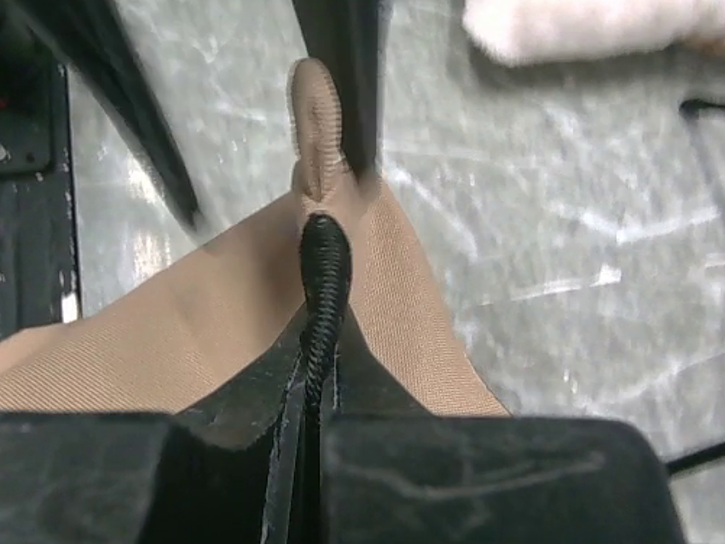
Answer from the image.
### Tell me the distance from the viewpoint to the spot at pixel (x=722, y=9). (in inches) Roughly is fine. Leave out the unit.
17

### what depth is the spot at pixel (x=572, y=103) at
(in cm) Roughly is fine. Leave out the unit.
51

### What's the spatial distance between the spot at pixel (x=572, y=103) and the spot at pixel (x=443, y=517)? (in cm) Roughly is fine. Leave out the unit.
53

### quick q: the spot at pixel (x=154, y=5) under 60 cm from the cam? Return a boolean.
true

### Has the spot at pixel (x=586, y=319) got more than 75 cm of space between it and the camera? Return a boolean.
false

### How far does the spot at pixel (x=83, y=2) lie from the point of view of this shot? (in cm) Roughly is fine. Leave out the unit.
9

